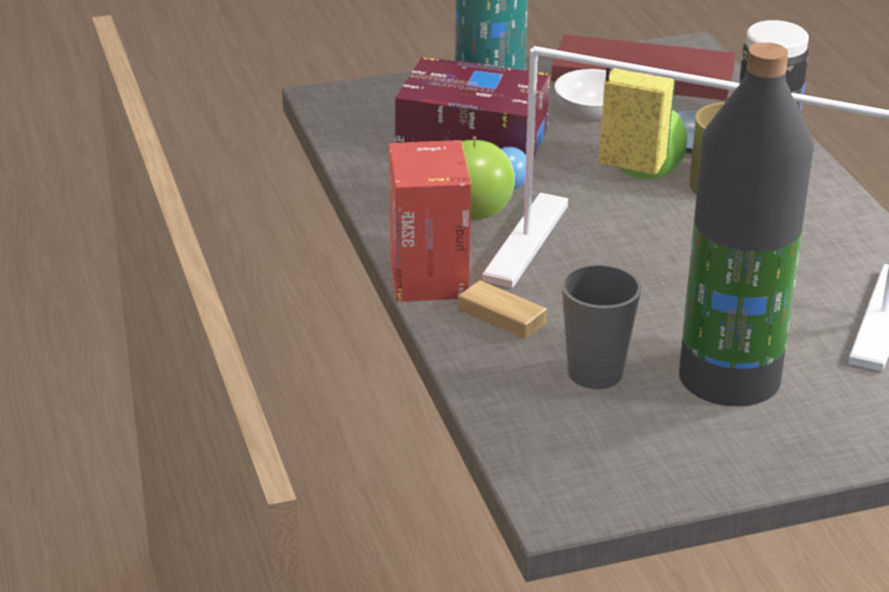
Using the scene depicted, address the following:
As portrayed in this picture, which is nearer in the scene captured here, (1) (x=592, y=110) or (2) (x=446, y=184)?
(2) (x=446, y=184)

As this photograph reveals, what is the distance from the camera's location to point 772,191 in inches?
56.04

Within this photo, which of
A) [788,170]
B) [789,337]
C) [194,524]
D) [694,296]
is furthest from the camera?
[194,524]

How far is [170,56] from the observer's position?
11.563 ft

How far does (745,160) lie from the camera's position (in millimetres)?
1413

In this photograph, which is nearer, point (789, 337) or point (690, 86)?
point (789, 337)

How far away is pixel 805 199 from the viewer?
1.455 meters

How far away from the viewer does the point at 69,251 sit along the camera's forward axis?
293.7cm

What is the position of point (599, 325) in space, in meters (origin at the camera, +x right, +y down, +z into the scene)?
(0.129, 0.024, 1.512)

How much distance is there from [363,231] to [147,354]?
1.017 ft

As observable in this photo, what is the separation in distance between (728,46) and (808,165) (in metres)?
2.201

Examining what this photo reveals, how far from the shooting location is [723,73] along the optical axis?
79.20 inches

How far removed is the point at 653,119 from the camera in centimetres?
162.8

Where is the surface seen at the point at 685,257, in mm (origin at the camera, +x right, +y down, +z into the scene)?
(230, -37, 1735)

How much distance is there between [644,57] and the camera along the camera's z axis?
6.700ft

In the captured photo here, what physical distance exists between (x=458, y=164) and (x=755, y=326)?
0.314 meters

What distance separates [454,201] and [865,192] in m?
0.475
